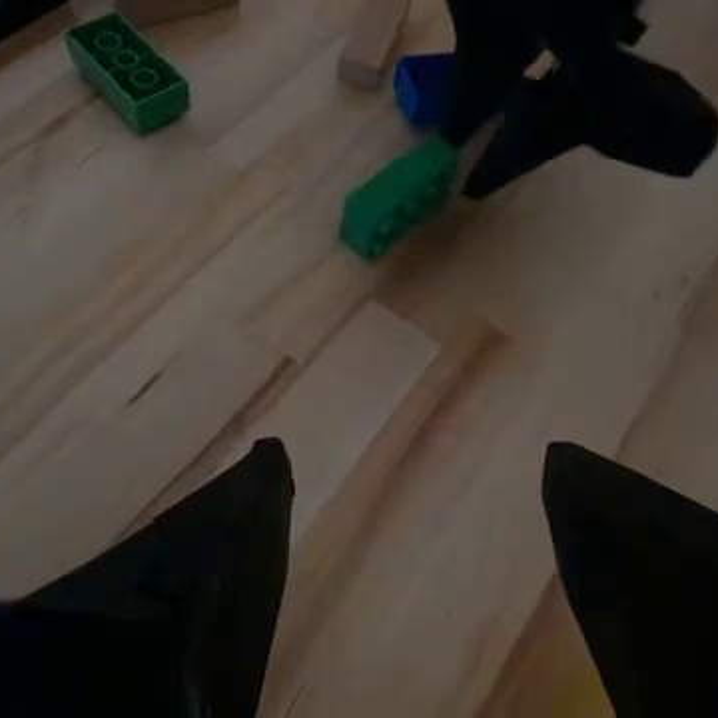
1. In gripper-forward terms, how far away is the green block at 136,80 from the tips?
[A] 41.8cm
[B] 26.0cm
[B]
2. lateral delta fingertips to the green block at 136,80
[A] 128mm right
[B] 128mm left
[B]
